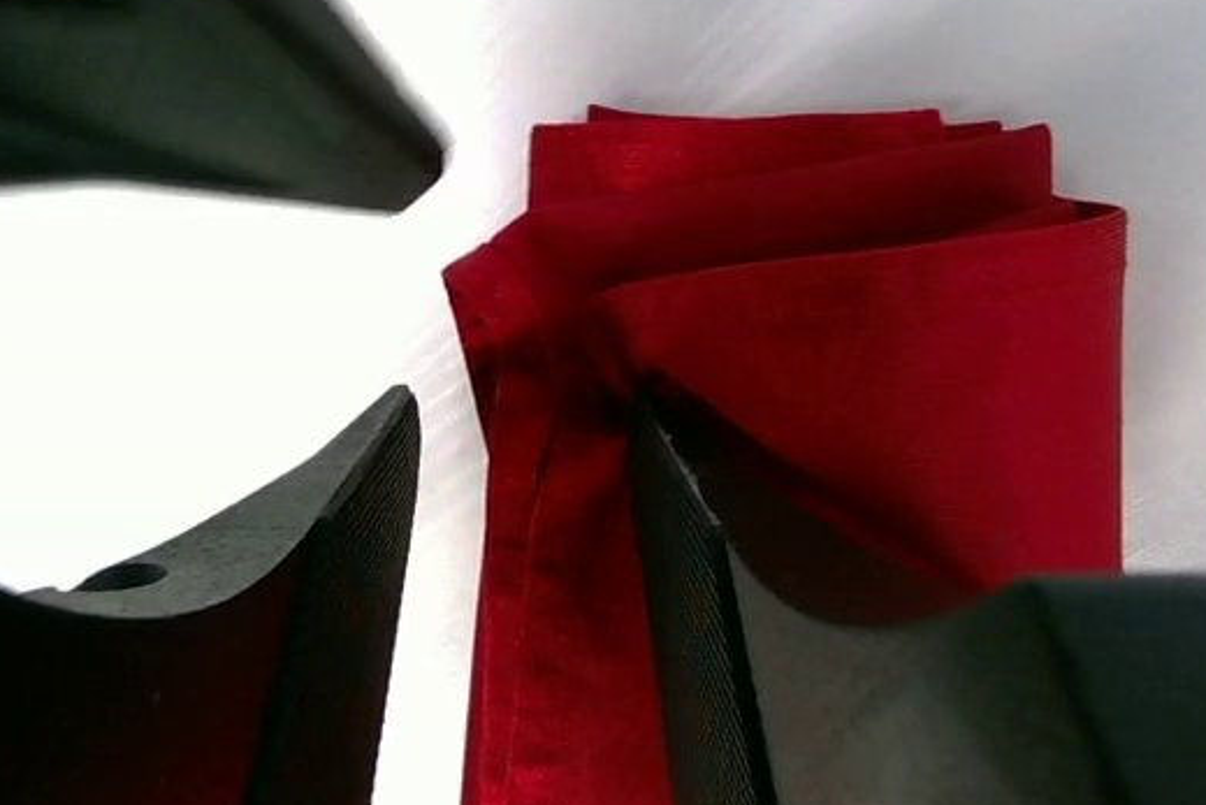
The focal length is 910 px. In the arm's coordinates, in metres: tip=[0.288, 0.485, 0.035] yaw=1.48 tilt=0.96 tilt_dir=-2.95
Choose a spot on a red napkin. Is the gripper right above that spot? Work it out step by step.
Red napkin: at (873, 288)
Where the gripper would land: (517, 407)
Error right in the picture: about 0.054 m
Error up in the picture: about 0.019 m
Picture right, in the arm's axes = (cos(yaw), sin(yaw)) = (cos(1.48), sin(1.48)) = (0.091, 0.996)
Picture up, in the arm's axes = (-sin(yaw), cos(yaw)) = (-0.996, 0.091)
Move = error right * picture right + error up * picture up = 0.054 * (0.091, 0.996) + 0.019 * (-0.996, 0.091) = (-0.014, 0.056) m
Target = tip + move = (0.288, 0.485) + (-0.014, 0.056) = (0.274, 0.541) m
Distance to move = sqrt((-0.014)^2 + 0.056^2) = 0.058 m
Lined up (within 0.02 m)? 0.058 >= 0.02, so no
